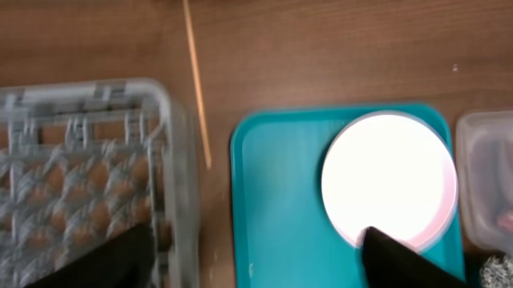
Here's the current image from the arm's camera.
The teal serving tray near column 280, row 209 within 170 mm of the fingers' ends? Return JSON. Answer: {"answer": false}
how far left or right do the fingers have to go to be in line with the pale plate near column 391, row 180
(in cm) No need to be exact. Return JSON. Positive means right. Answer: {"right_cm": 18}
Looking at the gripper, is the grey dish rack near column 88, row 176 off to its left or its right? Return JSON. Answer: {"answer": "left"}
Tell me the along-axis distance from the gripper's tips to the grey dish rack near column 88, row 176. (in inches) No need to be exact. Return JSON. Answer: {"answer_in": 8}
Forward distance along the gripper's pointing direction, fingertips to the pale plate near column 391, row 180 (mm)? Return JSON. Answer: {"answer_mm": 224}
